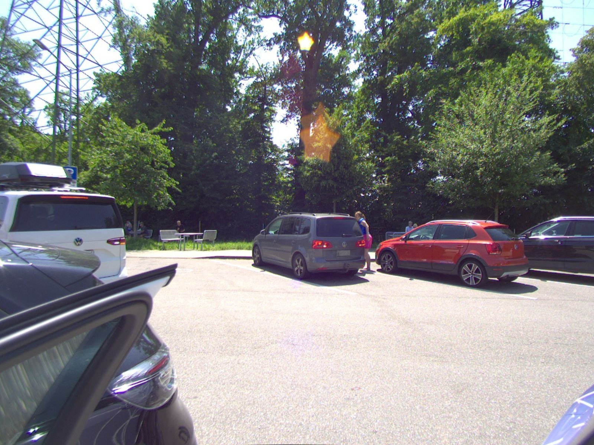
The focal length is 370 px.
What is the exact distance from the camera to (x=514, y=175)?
52.3 feet

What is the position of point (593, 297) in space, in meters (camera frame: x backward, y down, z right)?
(-6.98, 1.39, 6.03)

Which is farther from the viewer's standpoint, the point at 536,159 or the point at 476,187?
the point at 476,187

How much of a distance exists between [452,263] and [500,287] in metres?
1.07

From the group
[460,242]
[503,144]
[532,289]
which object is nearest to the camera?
[532,289]

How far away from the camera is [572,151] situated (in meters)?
19.5

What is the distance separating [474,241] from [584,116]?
18043 mm

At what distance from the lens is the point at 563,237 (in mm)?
9173

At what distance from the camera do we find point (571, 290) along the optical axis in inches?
298

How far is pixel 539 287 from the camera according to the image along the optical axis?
312 inches

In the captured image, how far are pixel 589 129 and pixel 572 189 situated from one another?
13.0 ft

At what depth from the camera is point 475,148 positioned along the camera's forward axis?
16.6 metres

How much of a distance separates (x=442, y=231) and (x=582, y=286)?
10.4ft

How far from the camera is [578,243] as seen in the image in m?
8.81

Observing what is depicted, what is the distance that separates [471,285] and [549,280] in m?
2.38

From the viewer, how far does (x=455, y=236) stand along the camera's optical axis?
28.3 ft

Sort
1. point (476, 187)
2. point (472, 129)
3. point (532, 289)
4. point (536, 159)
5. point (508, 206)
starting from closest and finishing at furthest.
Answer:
point (532, 289), point (536, 159), point (472, 129), point (476, 187), point (508, 206)

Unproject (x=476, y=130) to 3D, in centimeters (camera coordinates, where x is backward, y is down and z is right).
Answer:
(-1752, -430, 940)

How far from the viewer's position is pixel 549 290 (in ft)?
24.9

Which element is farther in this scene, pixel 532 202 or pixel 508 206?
pixel 508 206

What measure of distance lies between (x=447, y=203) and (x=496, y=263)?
17.0 meters

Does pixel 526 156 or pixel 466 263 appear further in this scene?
pixel 526 156

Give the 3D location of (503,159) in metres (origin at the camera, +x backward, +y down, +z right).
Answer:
(-15.96, -2.70, 9.78)
